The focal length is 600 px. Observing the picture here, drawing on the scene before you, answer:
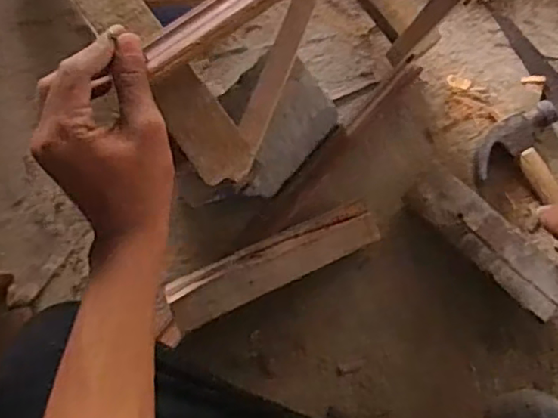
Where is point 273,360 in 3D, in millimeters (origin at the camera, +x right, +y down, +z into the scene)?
(-2, 168, 714)

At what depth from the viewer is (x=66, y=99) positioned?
1.169 feet

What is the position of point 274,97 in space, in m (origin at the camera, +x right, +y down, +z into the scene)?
(-0.002, -0.121, 0.629)

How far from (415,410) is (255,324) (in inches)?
8.04

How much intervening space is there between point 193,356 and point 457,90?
1.454 ft

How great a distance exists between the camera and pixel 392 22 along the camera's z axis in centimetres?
66.0

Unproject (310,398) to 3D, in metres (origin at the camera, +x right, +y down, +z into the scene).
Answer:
(0.040, 0.212, 0.715)

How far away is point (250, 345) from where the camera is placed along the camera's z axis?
71.0 cm

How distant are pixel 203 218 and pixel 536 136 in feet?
1.36

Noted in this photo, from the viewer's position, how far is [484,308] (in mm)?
690

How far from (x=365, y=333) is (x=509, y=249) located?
0.628 ft

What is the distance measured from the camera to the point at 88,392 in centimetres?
35.3

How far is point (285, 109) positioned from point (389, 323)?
0.28m

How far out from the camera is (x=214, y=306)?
64.8cm

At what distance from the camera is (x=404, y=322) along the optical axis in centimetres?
70.6

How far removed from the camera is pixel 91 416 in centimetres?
35.0

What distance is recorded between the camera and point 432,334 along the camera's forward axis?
70.1 cm
